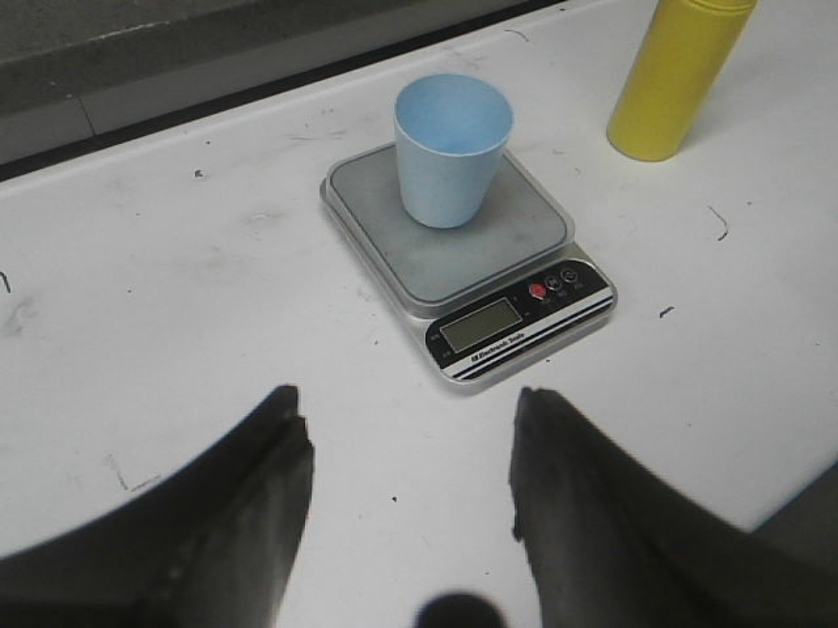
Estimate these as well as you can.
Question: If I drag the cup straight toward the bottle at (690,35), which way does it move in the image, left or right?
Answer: right

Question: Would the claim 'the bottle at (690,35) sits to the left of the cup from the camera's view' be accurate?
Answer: no

